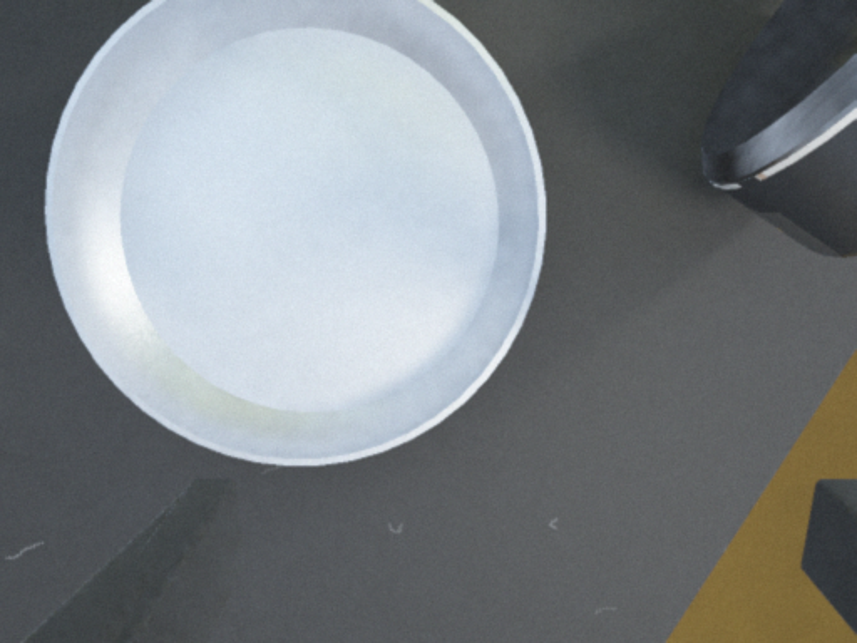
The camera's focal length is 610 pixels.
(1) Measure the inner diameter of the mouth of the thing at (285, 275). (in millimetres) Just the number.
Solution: 114
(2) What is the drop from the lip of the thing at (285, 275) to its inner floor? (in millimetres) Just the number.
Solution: 16
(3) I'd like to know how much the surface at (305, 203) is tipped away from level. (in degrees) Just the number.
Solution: 0
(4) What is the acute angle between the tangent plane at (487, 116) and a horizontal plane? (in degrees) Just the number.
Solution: 54
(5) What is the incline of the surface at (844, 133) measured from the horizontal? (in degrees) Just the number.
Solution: 55
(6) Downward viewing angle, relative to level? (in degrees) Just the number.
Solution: 85
